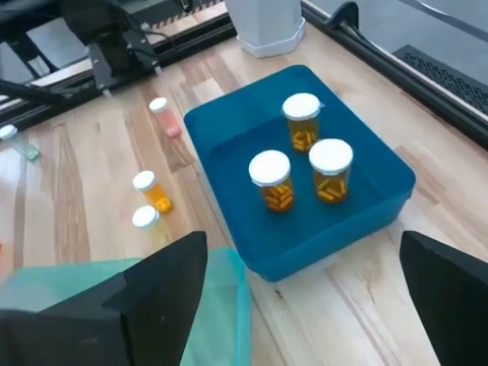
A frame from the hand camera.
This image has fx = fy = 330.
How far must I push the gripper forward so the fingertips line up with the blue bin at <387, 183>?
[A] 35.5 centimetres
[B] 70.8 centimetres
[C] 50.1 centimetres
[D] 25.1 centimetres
D
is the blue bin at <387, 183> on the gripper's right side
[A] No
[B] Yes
B
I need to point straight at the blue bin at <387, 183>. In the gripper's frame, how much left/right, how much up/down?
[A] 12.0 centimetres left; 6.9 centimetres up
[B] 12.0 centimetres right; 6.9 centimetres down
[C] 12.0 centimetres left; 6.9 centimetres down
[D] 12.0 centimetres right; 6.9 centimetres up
B
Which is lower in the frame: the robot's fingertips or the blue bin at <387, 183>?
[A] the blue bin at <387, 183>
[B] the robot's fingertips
B
